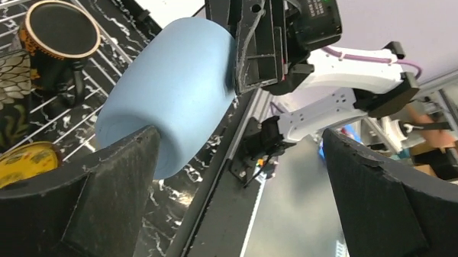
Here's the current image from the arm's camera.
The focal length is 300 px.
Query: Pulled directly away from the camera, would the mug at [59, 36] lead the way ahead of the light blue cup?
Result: Yes.
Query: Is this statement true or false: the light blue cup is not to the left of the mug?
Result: True.
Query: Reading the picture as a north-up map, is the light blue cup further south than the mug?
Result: Yes.
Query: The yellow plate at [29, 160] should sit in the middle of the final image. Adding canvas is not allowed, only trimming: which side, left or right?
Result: Right.
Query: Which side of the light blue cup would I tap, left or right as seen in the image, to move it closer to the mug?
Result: Right.
